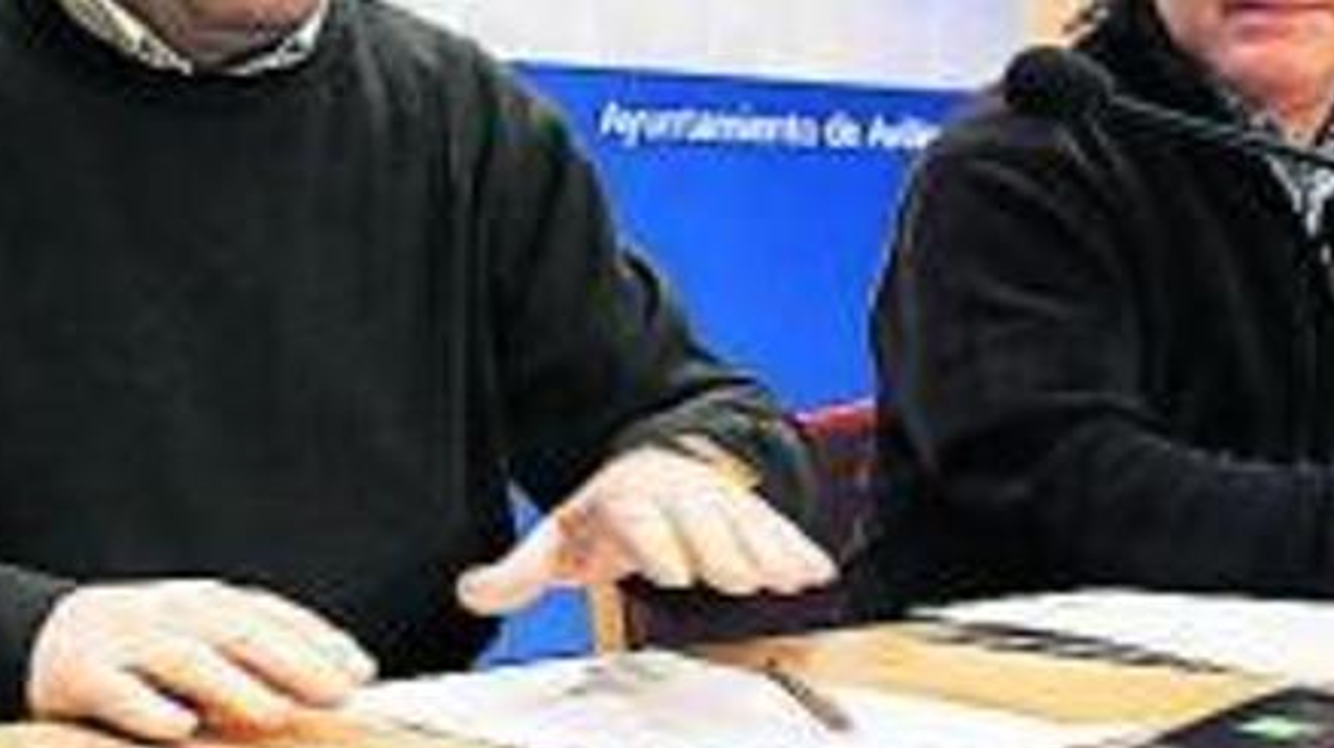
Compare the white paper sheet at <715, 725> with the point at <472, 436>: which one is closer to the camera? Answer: The white paper sheet at <715, 725>
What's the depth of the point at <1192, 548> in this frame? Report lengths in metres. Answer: Approx. 2.13 meters
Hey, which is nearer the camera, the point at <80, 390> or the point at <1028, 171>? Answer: The point at <80, 390>
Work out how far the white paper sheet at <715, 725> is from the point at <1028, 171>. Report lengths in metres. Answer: Approx. 0.87 meters
